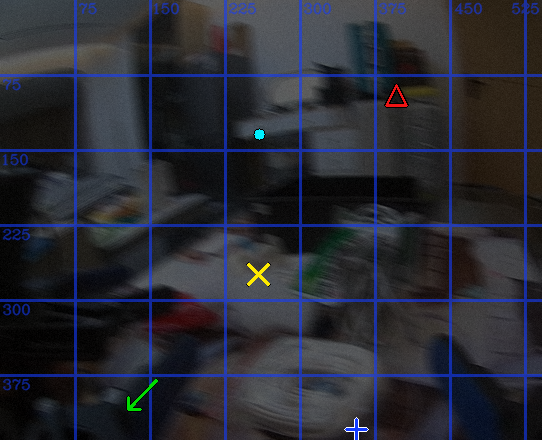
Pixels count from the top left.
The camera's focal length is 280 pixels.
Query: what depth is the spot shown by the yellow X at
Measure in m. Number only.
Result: 0.20
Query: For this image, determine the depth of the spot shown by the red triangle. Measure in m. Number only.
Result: 1.72
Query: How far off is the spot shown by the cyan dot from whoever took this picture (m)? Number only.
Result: 2.26
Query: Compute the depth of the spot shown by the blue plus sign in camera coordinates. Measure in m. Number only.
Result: 0.10
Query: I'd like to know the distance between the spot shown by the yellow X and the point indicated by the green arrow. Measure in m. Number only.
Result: 0.14
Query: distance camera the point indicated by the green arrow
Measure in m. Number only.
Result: 0.06
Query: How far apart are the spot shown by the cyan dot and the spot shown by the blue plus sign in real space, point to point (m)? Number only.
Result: 2.32
